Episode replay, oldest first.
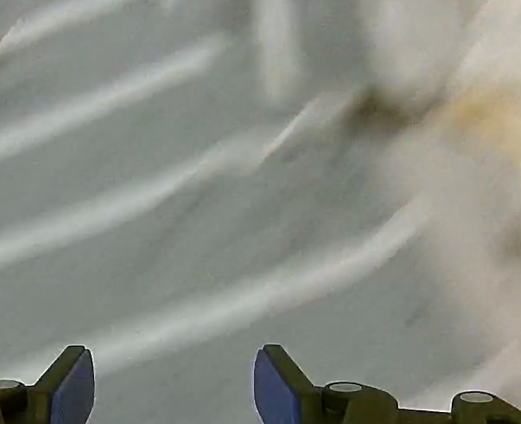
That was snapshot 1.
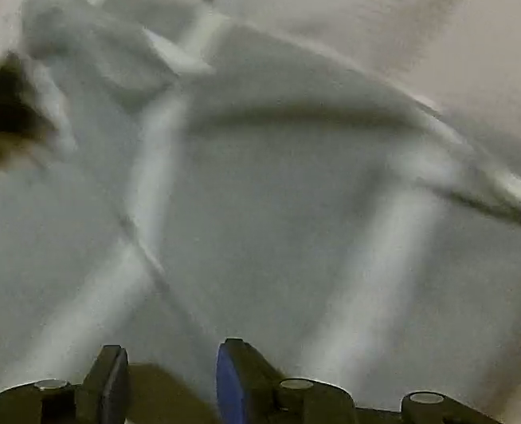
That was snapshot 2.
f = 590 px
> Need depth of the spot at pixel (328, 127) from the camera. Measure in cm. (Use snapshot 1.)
29.2 cm
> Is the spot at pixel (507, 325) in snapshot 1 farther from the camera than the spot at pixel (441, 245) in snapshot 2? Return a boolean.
True
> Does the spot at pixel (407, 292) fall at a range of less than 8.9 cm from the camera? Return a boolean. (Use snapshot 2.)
False
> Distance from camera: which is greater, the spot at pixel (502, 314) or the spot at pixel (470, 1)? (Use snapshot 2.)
The spot at pixel (470, 1)
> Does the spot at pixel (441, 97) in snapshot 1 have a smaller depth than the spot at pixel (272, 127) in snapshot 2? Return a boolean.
False
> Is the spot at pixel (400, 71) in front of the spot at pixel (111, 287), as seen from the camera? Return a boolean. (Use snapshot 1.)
False
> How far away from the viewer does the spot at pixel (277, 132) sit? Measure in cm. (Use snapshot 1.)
29.3 cm
